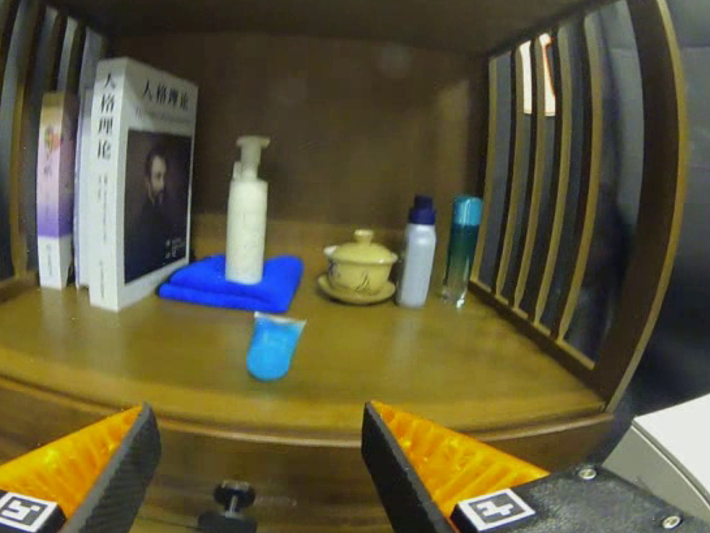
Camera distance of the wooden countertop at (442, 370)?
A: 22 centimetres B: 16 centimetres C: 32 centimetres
C
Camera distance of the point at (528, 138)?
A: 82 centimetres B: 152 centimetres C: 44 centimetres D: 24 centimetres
C
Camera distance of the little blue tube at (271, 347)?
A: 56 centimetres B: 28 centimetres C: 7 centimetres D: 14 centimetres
B
